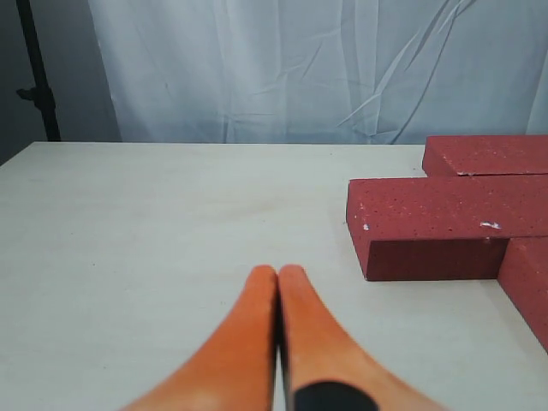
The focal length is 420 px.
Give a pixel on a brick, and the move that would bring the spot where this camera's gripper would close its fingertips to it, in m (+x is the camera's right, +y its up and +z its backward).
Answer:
(437,223), offset (0.155, -0.003, -0.285)

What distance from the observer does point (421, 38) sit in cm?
63.6

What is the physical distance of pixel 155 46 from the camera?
0.67m

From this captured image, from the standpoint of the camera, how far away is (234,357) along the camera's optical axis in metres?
0.07

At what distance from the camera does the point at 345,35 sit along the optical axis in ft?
2.10

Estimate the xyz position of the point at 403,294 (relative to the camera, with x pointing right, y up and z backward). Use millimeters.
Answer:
(120, -99, -389)

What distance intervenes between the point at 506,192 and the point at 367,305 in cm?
20.9

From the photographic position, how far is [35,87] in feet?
2.29

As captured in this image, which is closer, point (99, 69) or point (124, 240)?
point (124, 240)

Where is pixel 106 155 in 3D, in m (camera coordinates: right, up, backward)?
(-0.260, 0.048, -0.662)

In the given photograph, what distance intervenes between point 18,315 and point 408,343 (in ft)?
1.08

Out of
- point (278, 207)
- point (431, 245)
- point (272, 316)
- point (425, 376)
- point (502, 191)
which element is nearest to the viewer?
point (272, 316)

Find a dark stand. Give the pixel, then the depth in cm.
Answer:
(38, 76), 68.8 cm

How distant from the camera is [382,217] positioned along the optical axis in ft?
1.36

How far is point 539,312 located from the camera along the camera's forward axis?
34.0cm

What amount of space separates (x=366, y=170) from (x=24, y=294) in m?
0.44

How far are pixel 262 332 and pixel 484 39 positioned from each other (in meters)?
0.68

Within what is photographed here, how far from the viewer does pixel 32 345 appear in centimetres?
34.1

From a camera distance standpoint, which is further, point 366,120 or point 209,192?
point 366,120
